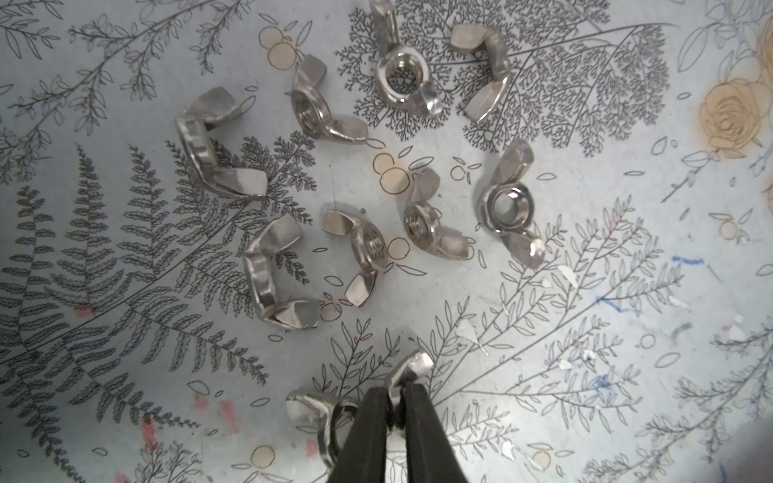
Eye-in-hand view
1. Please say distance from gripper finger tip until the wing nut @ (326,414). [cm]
roughly 2.2cm
